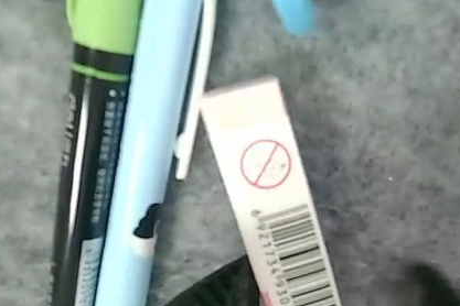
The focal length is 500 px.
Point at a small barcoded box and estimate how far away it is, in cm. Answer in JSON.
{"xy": [274, 210], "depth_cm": 10.8}
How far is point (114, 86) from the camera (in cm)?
9.8
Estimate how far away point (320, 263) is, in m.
0.114
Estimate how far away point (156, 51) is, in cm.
9.6
